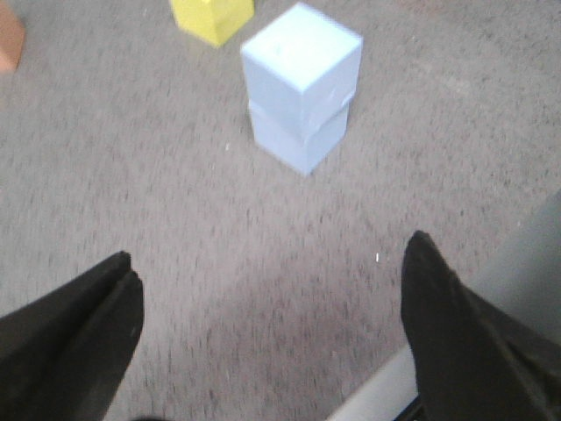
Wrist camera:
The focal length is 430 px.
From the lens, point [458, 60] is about 43.0cm away.
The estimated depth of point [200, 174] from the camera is 38.0cm.
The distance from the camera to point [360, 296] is 32.4cm.
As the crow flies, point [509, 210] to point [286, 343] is 20.8cm.
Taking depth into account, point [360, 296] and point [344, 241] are 4.5cm apart.
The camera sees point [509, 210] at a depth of 35.1cm.
